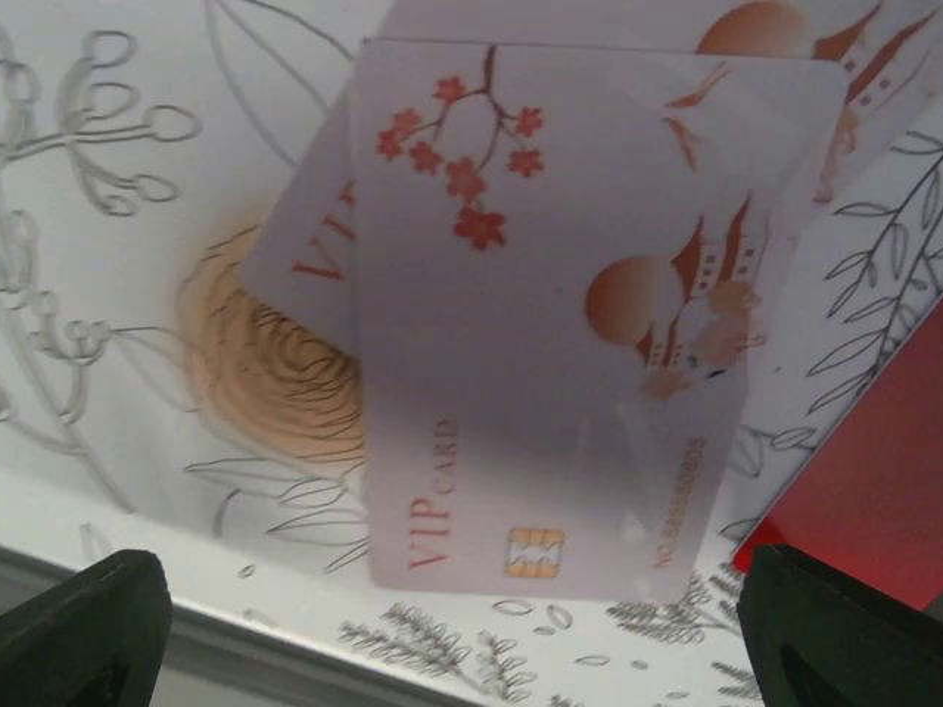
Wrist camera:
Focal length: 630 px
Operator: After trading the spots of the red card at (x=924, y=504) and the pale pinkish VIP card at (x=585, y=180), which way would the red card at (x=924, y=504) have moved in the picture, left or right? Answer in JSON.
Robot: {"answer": "left"}
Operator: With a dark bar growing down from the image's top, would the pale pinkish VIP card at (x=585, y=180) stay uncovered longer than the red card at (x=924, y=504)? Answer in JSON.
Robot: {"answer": "no"}
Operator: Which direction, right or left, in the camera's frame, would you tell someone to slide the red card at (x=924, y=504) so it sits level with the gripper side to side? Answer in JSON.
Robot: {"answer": "left"}
